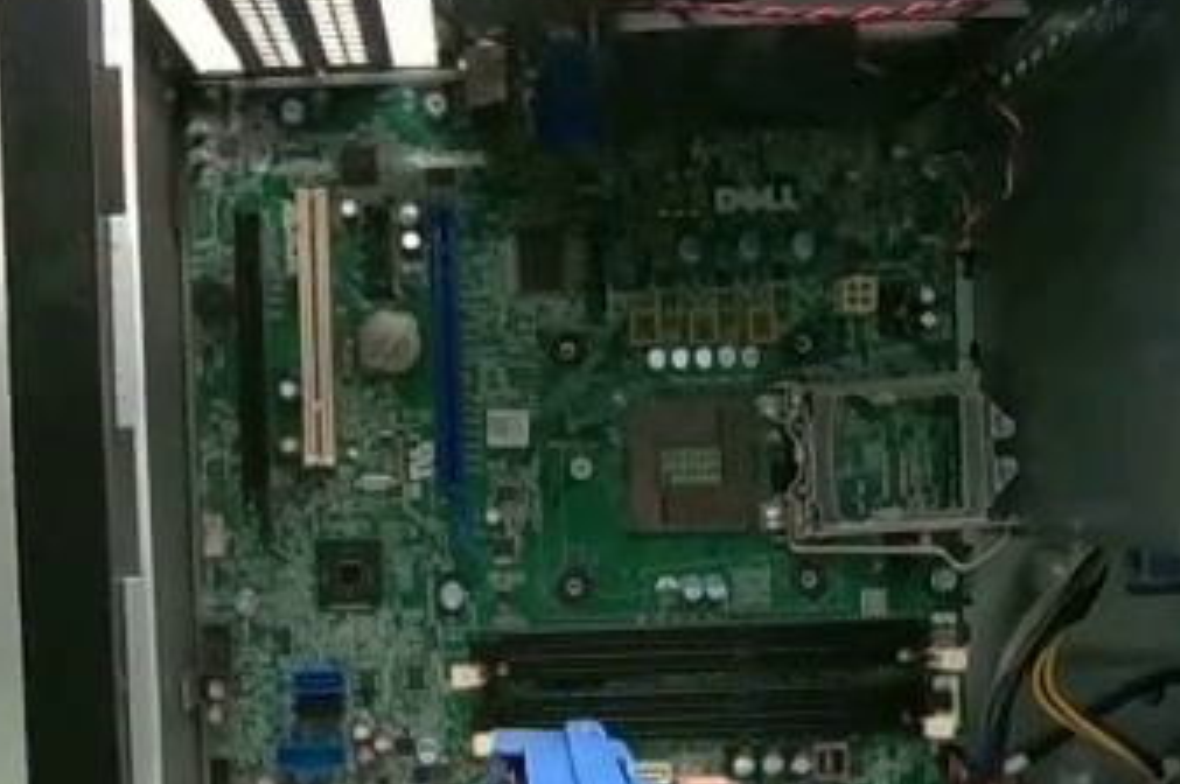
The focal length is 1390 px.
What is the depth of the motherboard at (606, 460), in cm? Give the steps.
Real size: about 24.4 cm
Edges: (196, 465), (987, 456)
Size in pixels = sqrt((987 - 196)^2 + (465 - 456)^2) = 791 px
Depth = focal length * real size / size in pixels = 1390 * 24.4 / 791 = 42.9 cm
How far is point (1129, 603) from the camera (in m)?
0.45
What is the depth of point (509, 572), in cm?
44.0
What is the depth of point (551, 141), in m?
0.43
